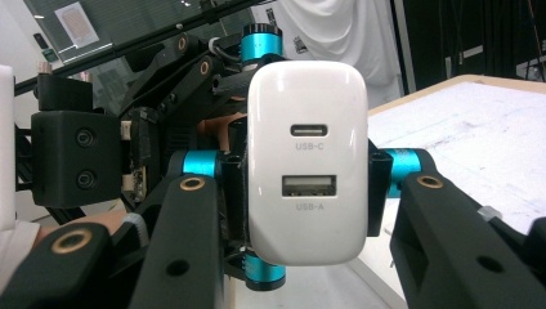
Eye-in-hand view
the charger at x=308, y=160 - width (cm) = 3.5
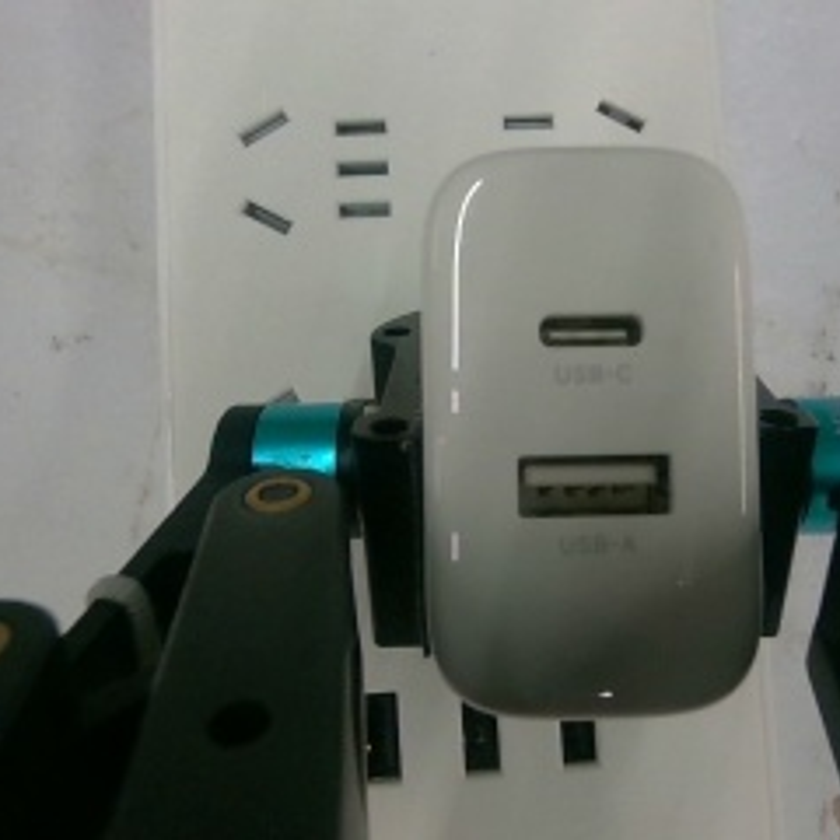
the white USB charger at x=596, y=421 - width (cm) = 3.4
